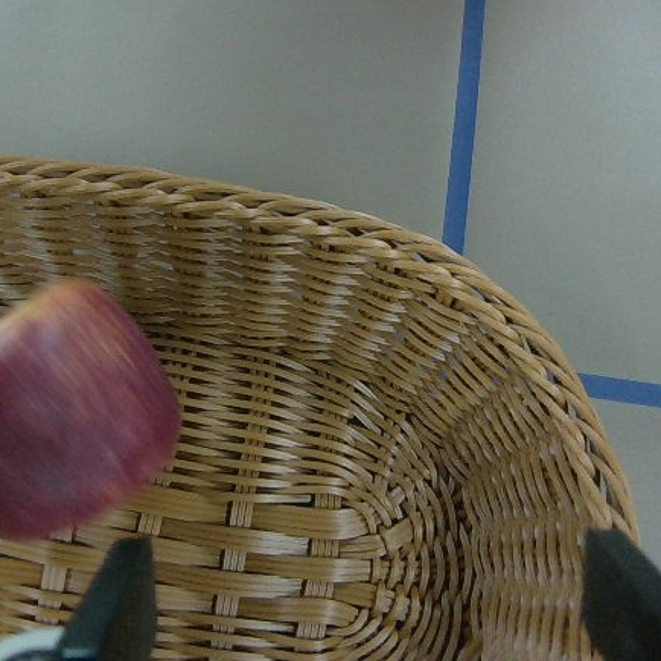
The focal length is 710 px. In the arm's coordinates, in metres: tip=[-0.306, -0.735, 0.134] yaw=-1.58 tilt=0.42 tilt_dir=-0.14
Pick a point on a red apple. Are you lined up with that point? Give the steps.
Red apple: pixel (34, 407)
Spot straight below the gripper: (329, 537)
Offset right in the picture ~ -0.094 m
Offset up in the picture ~ 0.041 m
Picture right, in the arm's axes = (cos(yaw), sin(yaw)) = (cos(-1.58), sin(-1.58)) = (-0.009, -1.000)
Picture up, in the arm's axes = (-sin(yaw), cos(yaw)) = (1.000, -0.009)
Move = offset right * picture right + offset up * picture up = -0.094 * (-0.009, -1.000) + 0.041 * (1.000, -0.009) = (0.042, 0.094) m
New position = tip + move = (-0.306, -0.735) + (0.042, 0.094) = (-0.264, -0.641) m
Length of the move = sqrt(0.042**2 + 0.094**2) = 0.103 m
Lined up (within 0.02 m)? 0.103 >= 0.02, so no
